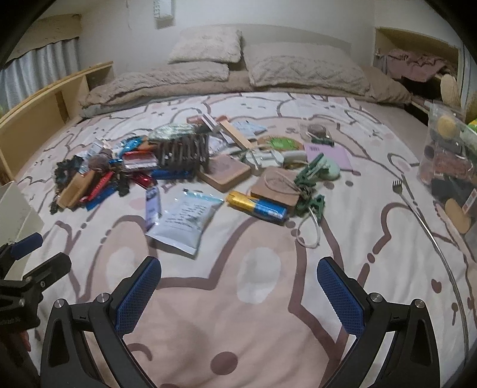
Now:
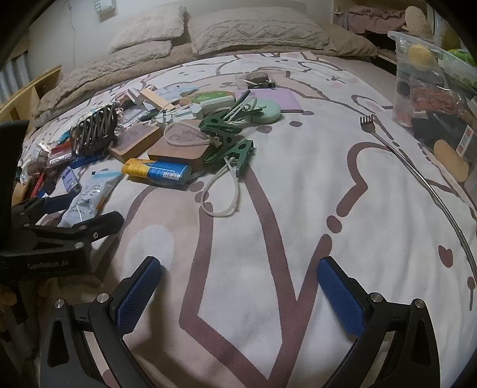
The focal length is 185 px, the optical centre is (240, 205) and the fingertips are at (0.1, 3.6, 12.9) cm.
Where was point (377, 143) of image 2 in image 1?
[402, 203]
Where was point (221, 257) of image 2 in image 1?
[312, 272]
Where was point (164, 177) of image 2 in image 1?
[269, 215]
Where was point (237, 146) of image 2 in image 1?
[315, 198]
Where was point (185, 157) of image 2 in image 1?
[284, 202]
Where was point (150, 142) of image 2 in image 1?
[242, 178]
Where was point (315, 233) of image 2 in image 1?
[361, 262]
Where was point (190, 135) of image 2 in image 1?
[283, 184]
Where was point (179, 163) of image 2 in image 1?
[279, 205]
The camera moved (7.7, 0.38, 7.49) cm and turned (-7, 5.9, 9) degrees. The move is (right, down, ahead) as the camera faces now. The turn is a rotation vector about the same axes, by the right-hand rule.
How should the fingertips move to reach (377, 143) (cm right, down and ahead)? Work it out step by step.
Same point in image 1: (402, 203)
Lens distortion: too large to triangulate
Estimated depth ≈ 18.1 cm
Right of the camera ≈ 17.9 cm
Down from the camera ≈ -8.1 cm
From the fingertips = (right, down, depth) - fingertips = (17.9, -8.1, 18.1) - (0.1, 3.6, 12.9) = (17.8, -11.7, 5.2) cm
Would the fingertips close on that exact spot? no
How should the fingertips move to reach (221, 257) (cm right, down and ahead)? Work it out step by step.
Same point in image 1: (312, 272)
Lens distortion: too large to triangulate
Estimated depth ≈ 11.3 cm
Right of the camera = (x - centre x) · depth / focal length = (221 - 240) · 11.3 / 185 = -1.2 cm
Down from the camera = (y - centre y) · depth / focal length = (257 - 205) · 11.3 / 185 = 3.2 cm
From the fingertips = (right, down, depth) - fingertips = (-1.2, 3.2, 11.3) - (0.1, 3.6, 12.9) = (-1.3, -0.4, -1.6) cm
Would the fingertips close on that exact spot? yes
